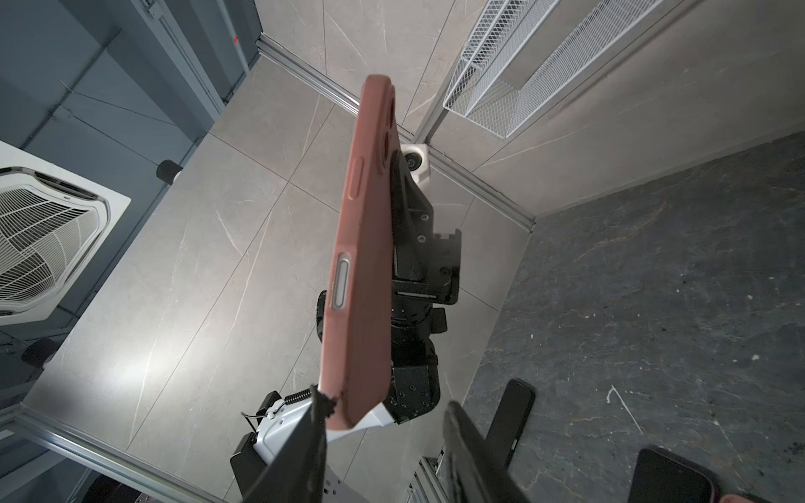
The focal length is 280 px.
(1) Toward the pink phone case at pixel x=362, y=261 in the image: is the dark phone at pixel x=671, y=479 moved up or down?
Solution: up
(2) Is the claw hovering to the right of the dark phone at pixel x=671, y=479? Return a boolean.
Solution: False
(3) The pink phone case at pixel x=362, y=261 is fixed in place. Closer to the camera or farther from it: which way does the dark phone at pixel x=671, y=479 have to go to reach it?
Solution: closer
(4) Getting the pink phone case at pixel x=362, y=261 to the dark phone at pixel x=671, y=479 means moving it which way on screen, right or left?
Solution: right
